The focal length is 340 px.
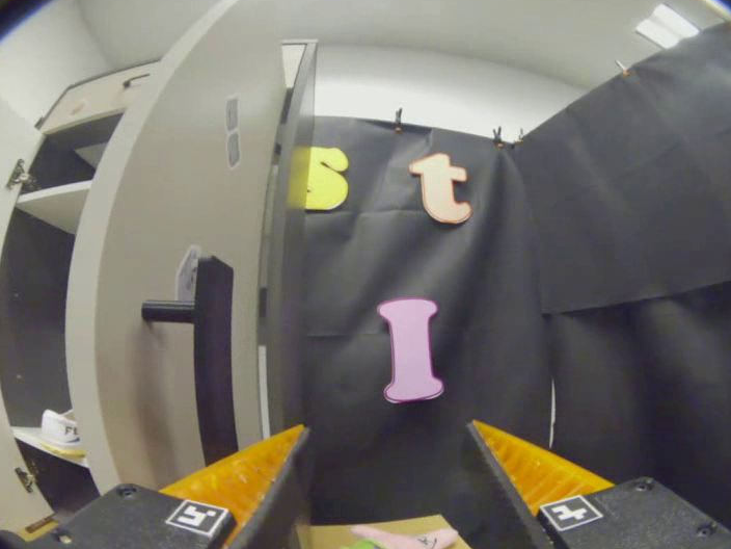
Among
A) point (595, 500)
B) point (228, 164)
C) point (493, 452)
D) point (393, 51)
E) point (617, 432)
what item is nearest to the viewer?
point (595, 500)

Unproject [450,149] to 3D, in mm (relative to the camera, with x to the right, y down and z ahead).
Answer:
(303, -525, 1111)

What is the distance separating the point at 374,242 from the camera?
0.996 meters

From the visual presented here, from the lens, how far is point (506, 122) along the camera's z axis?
1.224m

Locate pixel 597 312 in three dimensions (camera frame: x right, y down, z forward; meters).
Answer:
(0.644, 0.106, 0.754)

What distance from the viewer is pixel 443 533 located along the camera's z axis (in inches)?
20.61

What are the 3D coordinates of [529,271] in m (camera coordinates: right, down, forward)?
(0.525, -0.017, 0.978)

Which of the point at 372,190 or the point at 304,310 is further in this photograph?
the point at 372,190

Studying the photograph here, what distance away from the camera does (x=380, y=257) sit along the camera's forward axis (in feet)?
3.223

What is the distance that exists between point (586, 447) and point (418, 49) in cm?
220.6

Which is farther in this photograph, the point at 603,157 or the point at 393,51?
the point at 393,51

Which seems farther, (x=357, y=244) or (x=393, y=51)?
(x=393, y=51)

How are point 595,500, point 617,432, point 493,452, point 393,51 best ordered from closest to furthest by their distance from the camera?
point 595,500
point 493,452
point 617,432
point 393,51

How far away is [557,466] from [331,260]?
0.921 meters

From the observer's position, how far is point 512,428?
2.850 feet

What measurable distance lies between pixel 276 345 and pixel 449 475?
2.781 feet

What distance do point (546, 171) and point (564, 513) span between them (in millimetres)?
1144

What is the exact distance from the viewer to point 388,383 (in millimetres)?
887

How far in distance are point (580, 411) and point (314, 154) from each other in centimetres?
125.3

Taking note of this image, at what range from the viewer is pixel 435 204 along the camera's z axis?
3.389ft

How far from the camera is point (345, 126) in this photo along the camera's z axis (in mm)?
1084

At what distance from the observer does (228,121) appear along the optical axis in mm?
224

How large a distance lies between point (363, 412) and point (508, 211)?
0.865 m
